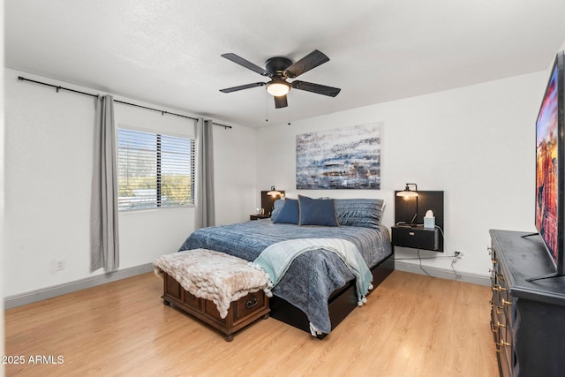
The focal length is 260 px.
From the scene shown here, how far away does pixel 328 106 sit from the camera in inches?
159

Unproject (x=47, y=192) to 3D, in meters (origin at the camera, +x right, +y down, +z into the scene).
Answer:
(-2.65, 0.05, 2.97)

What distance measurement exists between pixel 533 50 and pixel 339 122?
7.80 feet

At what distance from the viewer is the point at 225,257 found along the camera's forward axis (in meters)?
2.66

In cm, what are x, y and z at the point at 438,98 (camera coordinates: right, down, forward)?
(205, -118, 347)

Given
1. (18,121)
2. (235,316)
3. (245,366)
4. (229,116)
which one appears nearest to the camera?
(245,366)

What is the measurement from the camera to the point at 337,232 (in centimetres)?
308

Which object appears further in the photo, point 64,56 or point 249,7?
point 64,56

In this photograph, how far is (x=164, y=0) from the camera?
68.9 inches

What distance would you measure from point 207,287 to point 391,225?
2789 millimetres

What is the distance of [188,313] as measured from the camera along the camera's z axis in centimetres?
254

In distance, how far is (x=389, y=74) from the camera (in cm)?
292

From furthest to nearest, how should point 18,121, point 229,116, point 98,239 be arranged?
point 229,116 → point 98,239 → point 18,121

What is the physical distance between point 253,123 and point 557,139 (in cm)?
455

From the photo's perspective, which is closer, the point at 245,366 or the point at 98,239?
the point at 245,366

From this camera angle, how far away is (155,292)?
3.09 m

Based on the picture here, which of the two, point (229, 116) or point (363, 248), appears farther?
point (229, 116)

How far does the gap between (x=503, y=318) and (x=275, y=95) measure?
240 centimetres

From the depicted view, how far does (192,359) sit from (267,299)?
31.4 inches

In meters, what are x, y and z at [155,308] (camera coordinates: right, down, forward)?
(-1.28, 1.22, 2.68)

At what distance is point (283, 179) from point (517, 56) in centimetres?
358

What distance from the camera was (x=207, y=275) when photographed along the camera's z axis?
86.1 inches

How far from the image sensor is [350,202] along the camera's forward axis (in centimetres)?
388
